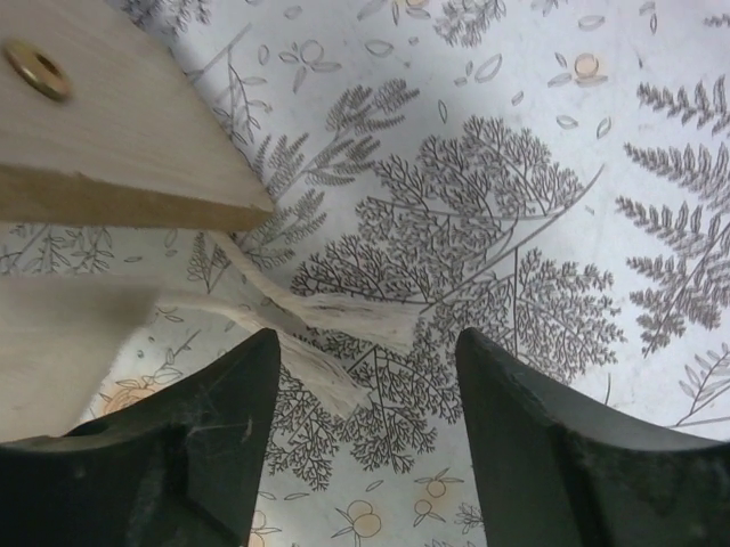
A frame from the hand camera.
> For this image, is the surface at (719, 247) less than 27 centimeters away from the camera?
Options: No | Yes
Yes
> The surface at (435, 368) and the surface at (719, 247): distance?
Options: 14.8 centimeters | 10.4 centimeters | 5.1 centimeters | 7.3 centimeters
10.4 centimeters
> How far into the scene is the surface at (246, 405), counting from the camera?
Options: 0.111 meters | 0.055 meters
0.111 meters
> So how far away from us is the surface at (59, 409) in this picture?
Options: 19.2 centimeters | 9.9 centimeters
19.2 centimeters
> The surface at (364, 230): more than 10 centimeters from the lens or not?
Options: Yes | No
Yes
